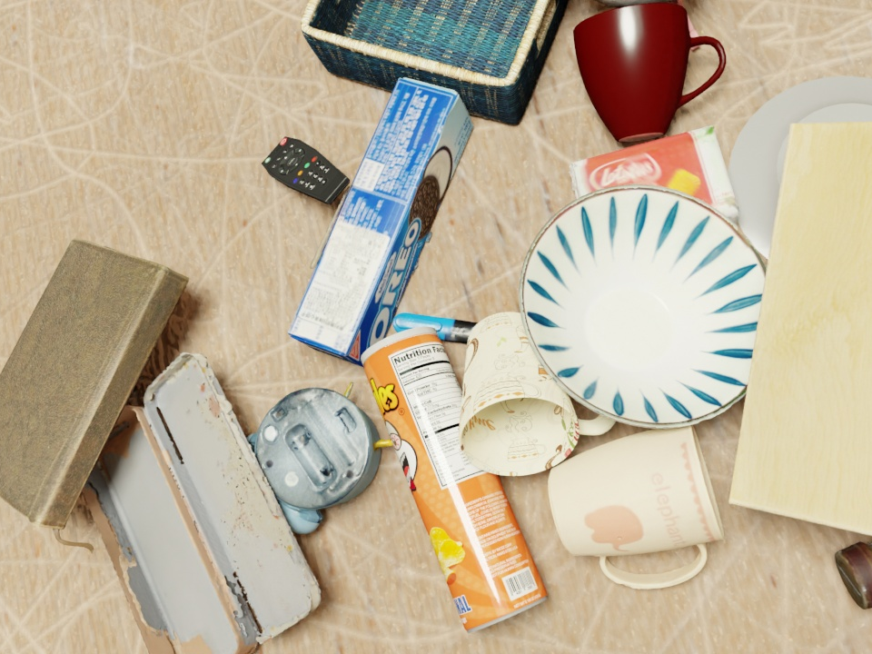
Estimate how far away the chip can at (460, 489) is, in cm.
60.4
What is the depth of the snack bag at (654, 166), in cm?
64.0
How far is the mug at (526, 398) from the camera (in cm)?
59.6
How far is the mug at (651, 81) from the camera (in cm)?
64.2
